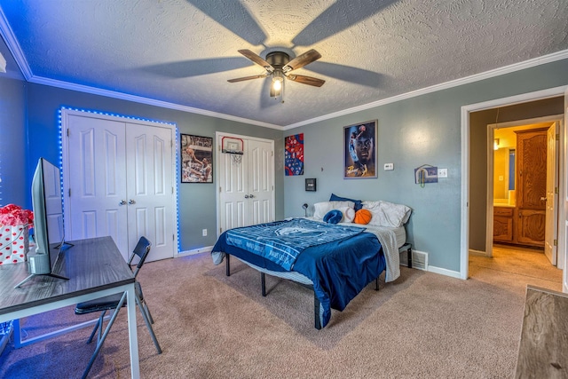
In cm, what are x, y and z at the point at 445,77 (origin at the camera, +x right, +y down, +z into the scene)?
(202, -139, 296)

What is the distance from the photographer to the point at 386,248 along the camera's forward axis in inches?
111

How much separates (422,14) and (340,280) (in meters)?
2.26

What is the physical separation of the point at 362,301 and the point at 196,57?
306 cm

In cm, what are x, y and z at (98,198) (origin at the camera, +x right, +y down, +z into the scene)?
(-261, 12, 334)

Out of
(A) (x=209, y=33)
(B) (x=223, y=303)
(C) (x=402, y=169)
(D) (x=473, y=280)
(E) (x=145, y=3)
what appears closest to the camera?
(E) (x=145, y=3)

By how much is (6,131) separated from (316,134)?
4.19 metres

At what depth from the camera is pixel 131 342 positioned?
1.27m

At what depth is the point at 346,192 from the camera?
172 inches

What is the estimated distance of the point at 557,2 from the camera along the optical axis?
1.71 m

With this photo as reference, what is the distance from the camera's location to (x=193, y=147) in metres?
4.16

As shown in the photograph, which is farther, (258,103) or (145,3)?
(258,103)

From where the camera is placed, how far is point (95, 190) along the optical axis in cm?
332

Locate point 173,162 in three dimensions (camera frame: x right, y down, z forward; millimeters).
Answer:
(-1843, -444, 3969)

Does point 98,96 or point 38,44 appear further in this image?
point 98,96

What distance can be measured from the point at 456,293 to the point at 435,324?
0.84m

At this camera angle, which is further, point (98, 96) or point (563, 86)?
point (98, 96)

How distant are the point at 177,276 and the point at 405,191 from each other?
3483 mm

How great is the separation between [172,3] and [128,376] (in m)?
2.60

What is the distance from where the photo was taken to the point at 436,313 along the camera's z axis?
2.23 meters

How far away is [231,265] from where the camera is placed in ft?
11.8

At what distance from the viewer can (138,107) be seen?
3.65m

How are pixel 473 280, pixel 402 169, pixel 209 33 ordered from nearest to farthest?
1. pixel 209 33
2. pixel 473 280
3. pixel 402 169
